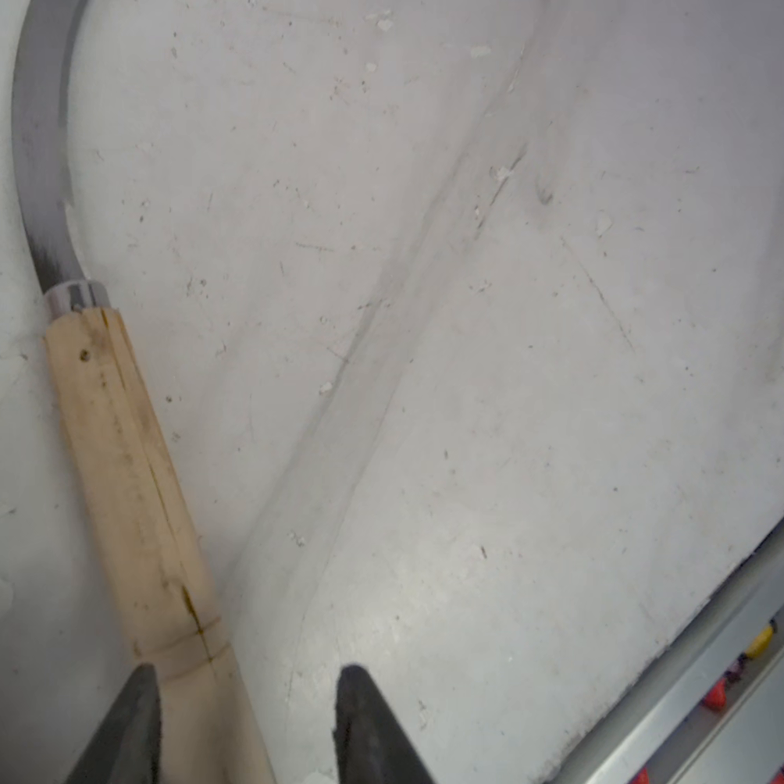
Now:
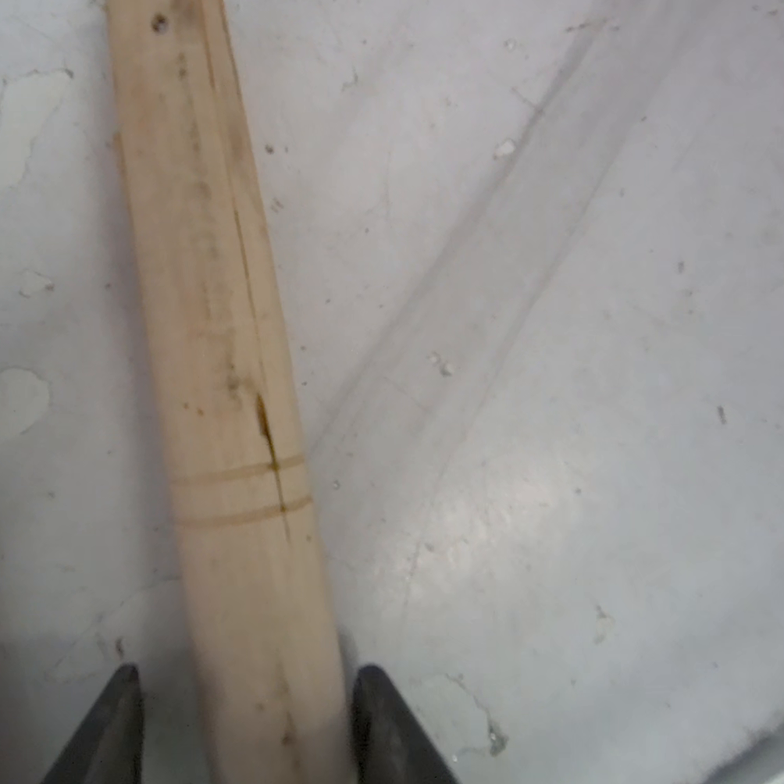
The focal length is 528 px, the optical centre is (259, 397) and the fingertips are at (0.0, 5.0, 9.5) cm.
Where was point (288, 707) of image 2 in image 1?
out of view
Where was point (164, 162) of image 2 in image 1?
[98, 444]
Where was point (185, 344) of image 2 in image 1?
[129, 562]
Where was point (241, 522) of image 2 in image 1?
[183, 674]
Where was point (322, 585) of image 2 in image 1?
[245, 707]
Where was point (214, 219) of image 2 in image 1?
[137, 475]
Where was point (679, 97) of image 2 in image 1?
[432, 345]
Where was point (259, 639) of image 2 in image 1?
[207, 754]
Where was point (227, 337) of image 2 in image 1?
[157, 552]
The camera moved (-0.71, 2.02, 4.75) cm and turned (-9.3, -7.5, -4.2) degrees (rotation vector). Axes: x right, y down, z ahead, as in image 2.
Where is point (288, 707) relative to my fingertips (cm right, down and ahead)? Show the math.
Match in image 1: out of view, so can't triangulate
Depth by eye: about 8.1 cm
Right of the camera: about 0.5 cm
Down from the camera: about 4.5 cm
From the fingertips = (right, down, depth) - fingertips = (0.5, 4.5, 8.1) - (0.0, 5.0, 9.5) = (0.5, -0.5, -1.4) cm
Between the fingers? maybe
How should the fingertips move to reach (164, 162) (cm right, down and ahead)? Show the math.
Match in image 1: (98, 444)
Lens distortion: small, but non-square pixels can throw off triangulation
Depth by eye: about 8.2 cm
Right of the camera: about -1.5 cm
Down from the camera: about -3.4 cm
From the fingertips = (right, down, depth) - fingertips = (-1.5, -3.4, 8.2) - (0.0, 5.0, 9.5) = (-1.5, -8.4, -1.3) cm
Between the fingers? no
